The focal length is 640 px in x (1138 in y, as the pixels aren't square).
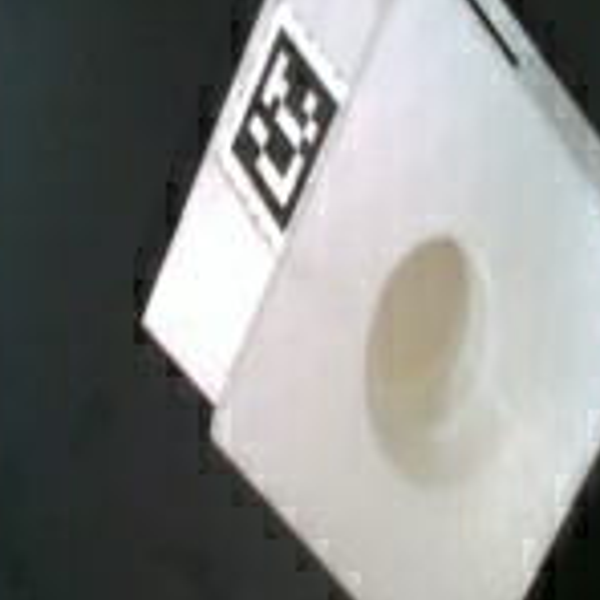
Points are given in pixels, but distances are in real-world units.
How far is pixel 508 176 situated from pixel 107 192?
0.100 metres

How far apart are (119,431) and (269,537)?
4.5 cm

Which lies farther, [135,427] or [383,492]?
[135,427]

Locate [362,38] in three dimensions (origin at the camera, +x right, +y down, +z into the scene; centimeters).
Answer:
(1.5, -3.6, 15.7)

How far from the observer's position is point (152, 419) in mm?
172

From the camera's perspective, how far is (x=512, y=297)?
0.110 m

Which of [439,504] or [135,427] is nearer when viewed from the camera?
[439,504]

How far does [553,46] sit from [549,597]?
3.45 inches

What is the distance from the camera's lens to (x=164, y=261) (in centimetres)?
16.6

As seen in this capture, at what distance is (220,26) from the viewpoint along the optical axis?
0.159 meters

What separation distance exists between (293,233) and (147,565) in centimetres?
9.6

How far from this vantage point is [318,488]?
0.111 metres

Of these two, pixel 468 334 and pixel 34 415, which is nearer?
pixel 468 334

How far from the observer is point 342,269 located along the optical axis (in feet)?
0.349

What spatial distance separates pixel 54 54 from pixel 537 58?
0.394 feet

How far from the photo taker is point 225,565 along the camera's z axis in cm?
18.0

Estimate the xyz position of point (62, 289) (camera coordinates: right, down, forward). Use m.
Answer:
(-0.062, -0.002, 0.165)

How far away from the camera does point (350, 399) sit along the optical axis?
0.359ft

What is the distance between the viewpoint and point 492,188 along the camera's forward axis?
107 millimetres

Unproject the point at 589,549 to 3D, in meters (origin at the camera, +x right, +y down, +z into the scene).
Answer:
(0.083, 0.040, 0.187)

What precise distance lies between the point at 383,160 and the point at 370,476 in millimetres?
31
